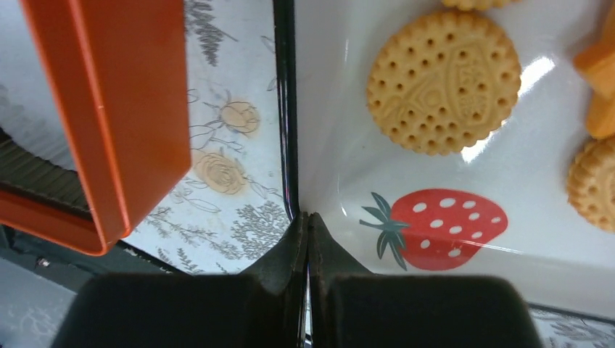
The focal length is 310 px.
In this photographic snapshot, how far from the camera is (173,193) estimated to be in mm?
189

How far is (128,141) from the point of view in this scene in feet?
0.380

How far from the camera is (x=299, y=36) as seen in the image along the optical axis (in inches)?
4.59

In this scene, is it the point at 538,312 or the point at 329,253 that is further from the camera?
the point at 538,312

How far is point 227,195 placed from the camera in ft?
0.584

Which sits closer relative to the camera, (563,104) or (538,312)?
(563,104)

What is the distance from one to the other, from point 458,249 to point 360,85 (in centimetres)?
10.0

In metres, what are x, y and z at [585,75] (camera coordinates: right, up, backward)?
(0.084, 0.031, -0.095)

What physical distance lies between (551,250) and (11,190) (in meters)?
0.281

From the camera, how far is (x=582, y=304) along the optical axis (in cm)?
16.4

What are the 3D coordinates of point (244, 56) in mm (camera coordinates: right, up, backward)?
(-27, 49, -126)

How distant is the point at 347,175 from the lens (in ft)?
0.486

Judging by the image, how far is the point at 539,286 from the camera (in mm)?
163

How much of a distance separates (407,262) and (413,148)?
0.077 m

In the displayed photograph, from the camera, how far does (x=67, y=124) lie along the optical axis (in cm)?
9.1

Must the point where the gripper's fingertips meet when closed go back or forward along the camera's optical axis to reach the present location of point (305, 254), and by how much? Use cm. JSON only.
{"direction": "back", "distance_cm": 5.7}

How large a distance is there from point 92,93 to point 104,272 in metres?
0.236

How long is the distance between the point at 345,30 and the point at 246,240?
0.453 feet

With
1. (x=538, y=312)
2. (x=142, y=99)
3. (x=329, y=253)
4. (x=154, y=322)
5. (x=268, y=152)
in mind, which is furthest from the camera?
(x=538, y=312)

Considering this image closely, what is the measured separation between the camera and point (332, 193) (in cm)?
15.7

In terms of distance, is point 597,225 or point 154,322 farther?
point 597,225

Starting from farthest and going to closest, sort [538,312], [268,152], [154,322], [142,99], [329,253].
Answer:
1. [538,312]
2. [268,152]
3. [142,99]
4. [329,253]
5. [154,322]

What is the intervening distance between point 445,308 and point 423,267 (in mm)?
154

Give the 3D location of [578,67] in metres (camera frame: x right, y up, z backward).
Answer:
(0.083, 0.034, -0.096)

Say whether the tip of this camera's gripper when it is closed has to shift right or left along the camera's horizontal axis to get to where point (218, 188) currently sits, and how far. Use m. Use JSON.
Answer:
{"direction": "left", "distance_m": 0.051}

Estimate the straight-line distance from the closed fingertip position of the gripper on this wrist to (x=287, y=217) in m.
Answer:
0.029

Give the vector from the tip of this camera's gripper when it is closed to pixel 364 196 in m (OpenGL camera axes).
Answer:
(0.027, 0.009, -0.004)
